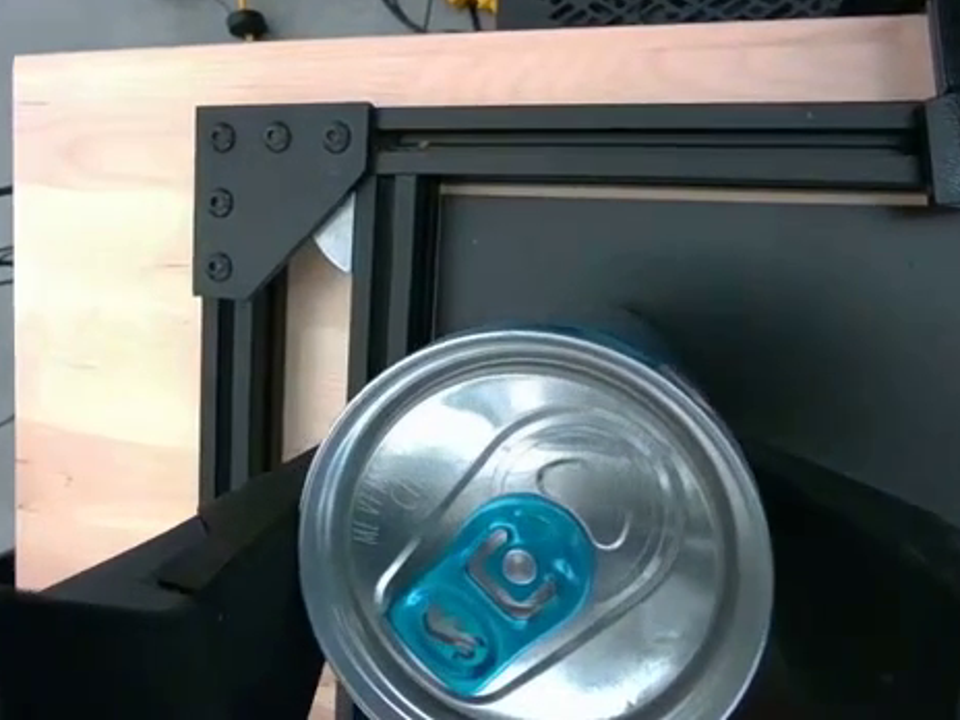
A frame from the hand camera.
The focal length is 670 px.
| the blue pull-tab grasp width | 0.015 metres |
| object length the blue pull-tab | 0.025 metres |
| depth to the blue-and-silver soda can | 0.075 metres |
